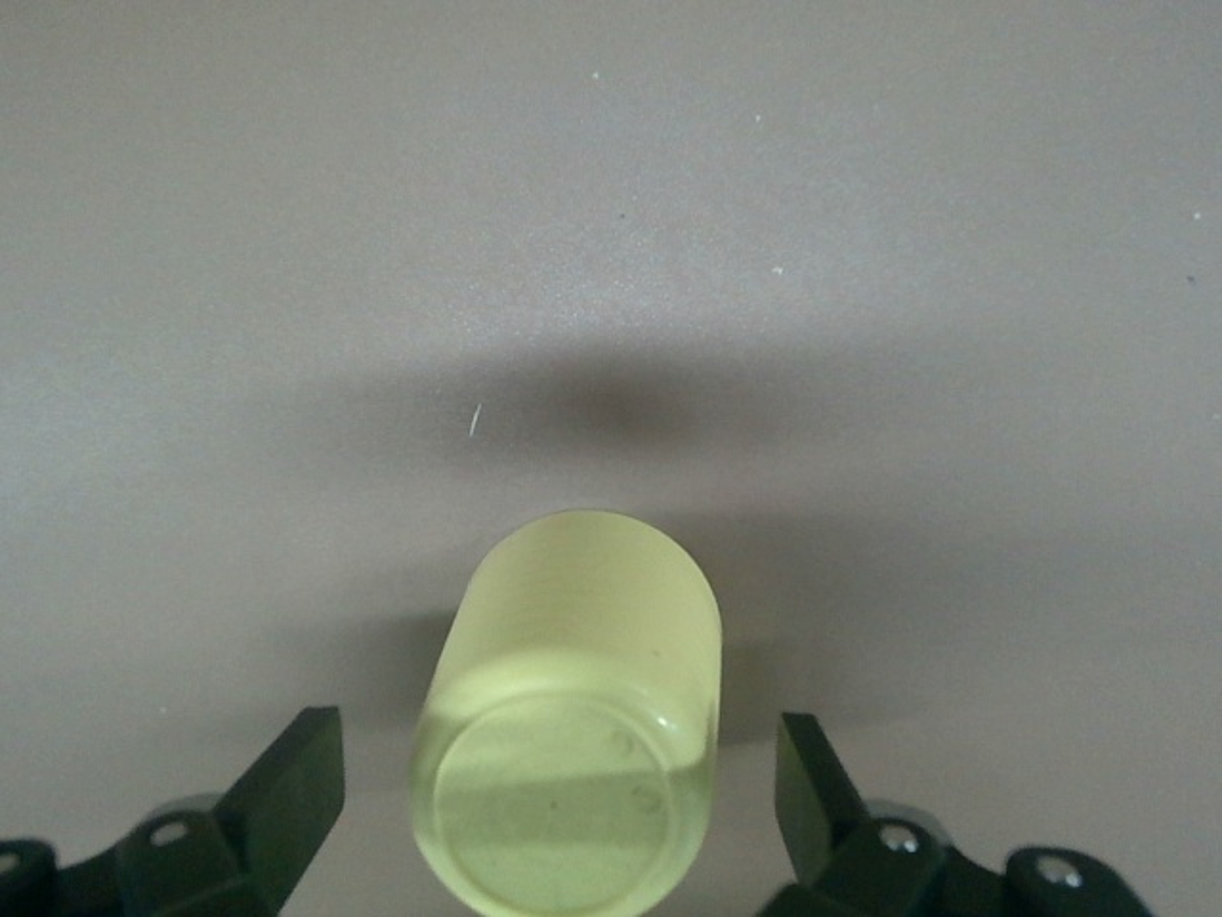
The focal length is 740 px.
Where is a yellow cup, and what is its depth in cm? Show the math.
Position in the image: (566, 749)
Edges: (424, 705), (716, 726)
Apparent span = √((716 − 424)² + (726 − 705)²) = 293 px
True span ≈ 5.5 cm
Distance = focal length × true span ÷ apparent span = 740 × 5.5 ÷ 293 = 13.9 cm
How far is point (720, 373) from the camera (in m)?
0.204
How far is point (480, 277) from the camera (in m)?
0.203
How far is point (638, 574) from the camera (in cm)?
17.4
